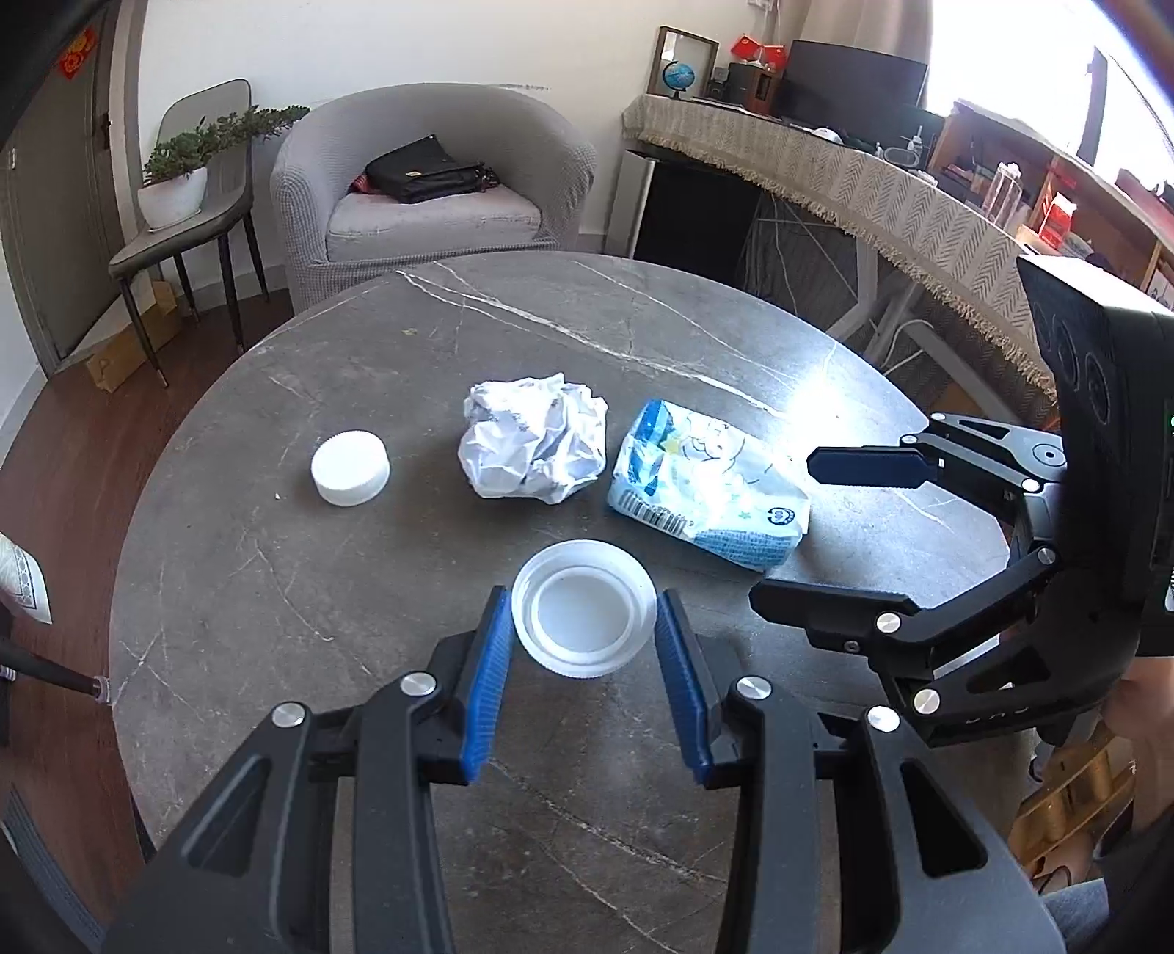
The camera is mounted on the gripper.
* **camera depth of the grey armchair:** 0.804 m
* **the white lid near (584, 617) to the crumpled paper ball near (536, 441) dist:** 0.057 m
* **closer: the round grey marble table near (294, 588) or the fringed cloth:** the round grey marble table
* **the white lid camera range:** 0.125 m
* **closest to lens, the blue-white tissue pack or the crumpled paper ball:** the crumpled paper ball
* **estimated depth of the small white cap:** 0.152 m
